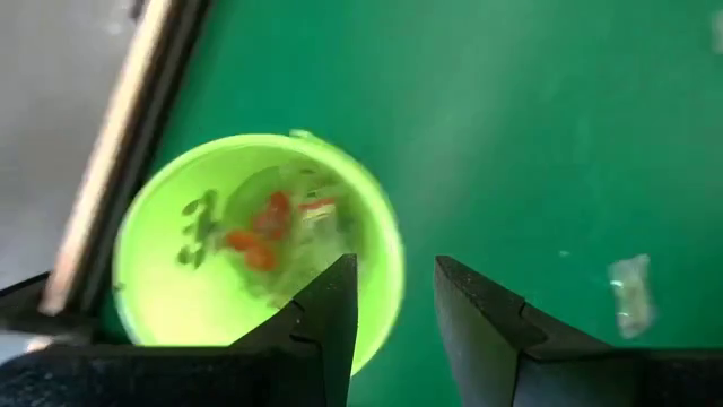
<question>What would it take, sideways and vertically, for the arm to point at the lime-green cup @ (186, 305) in inches? Round it. Number only. Count right and down as positive.</question>
<answer>-5, +3</answer>
<question>How much more must the gripper move forward for its fingers to be level with the lime-green cup @ (186, 305) in inches? Round it. Number only.</question>
<answer>4</answer>
